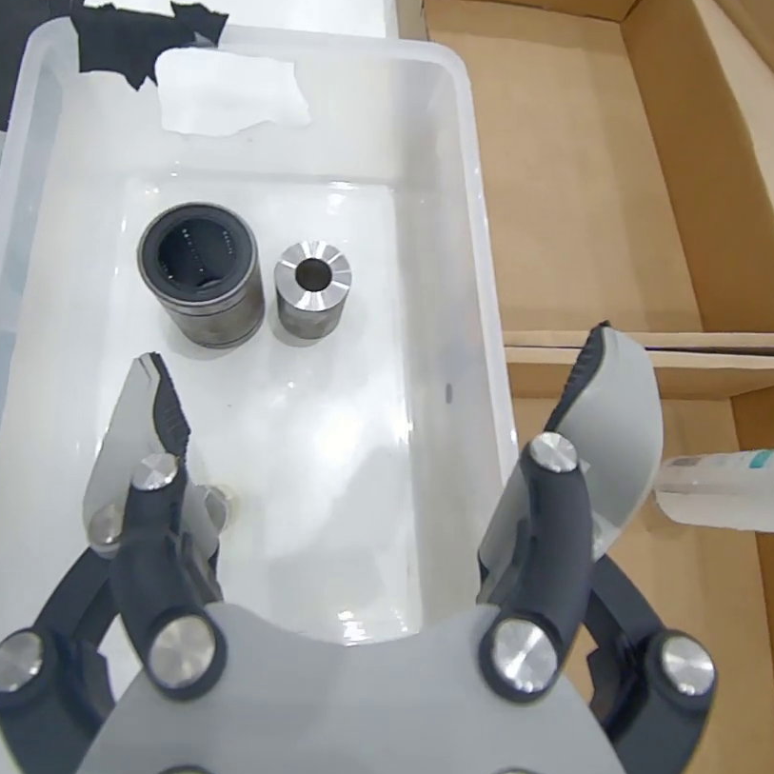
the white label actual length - 0.07 meters
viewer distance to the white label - 0.23 meters
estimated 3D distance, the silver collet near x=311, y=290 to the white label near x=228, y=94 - 0.11 meters
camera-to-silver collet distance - 0.24 meters
